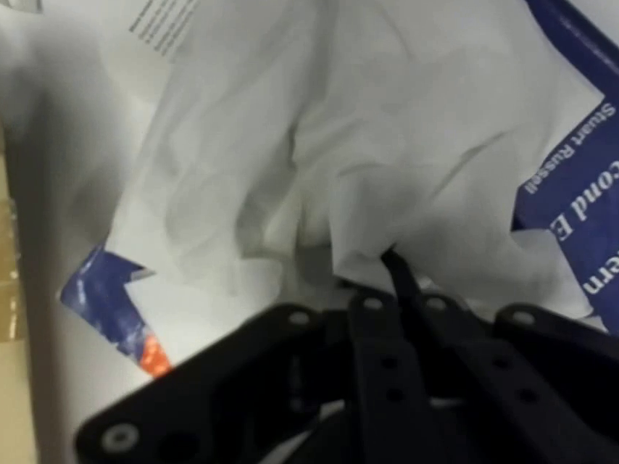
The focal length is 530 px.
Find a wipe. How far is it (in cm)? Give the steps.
Location: (375, 98)
Edge pixels: (143, 145), (552, 145)
Apparent size = 552 - 143 = 409 px
Physical size ≈ 12.1 cm
Depth = focal length × physical size / apparent size = 530 × 12.1 / 409 = 15.7 cm
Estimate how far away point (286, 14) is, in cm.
14.8
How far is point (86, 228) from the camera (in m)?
0.230
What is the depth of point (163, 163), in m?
0.152
